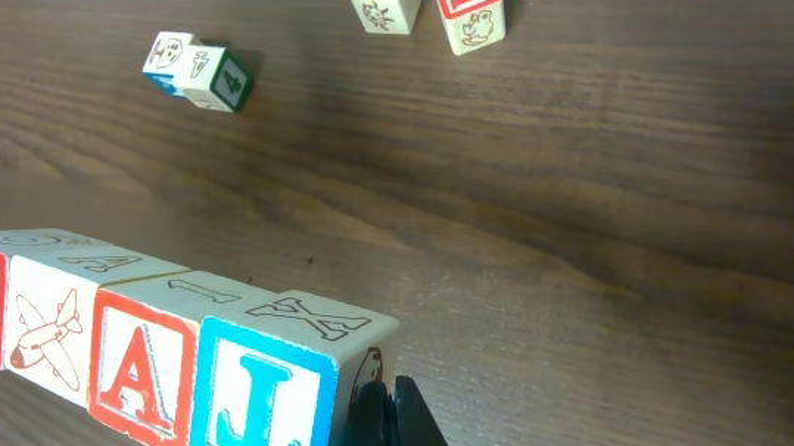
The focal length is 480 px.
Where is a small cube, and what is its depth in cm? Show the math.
Position in the image: (464, 8)
Opposite edges: (443, 19), (503, 4)
Size in pixels = sqrt((503 - 443)^2 + (19 - 4)^2) = 62 px
True size ≈ 3.1 cm
Distance = focal length * true size / size in pixels = 480 * 3.1 / 62 = 24.0 cm
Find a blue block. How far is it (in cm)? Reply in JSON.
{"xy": [265, 380], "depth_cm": 8.5}
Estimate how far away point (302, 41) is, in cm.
30.7
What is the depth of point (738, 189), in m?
0.208
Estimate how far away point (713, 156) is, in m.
0.215
